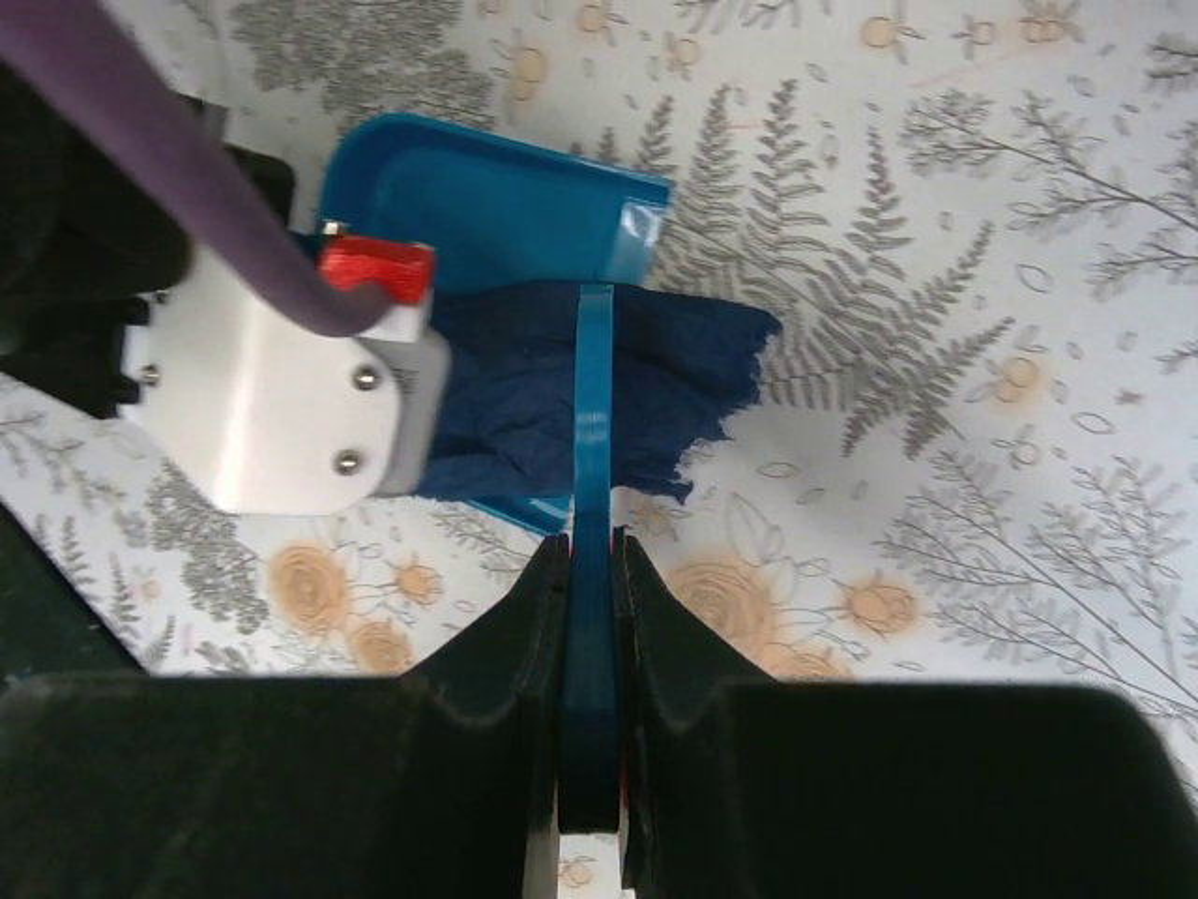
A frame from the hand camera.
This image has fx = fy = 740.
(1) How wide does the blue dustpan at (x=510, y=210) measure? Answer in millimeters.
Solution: Looks like 50 millimeters.
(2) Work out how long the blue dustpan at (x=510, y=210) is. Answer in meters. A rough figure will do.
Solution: Probably 0.11 meters.
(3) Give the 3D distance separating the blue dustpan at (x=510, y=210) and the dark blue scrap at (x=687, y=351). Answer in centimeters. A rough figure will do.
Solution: Straight line: 8 centimeters.
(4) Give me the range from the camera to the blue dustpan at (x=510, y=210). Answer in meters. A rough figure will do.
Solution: It's about 0.24 meters away.
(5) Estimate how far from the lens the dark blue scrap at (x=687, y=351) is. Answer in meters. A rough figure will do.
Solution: The camera is 0.22 meters from the dark blue scrap at (x=687, y=351).
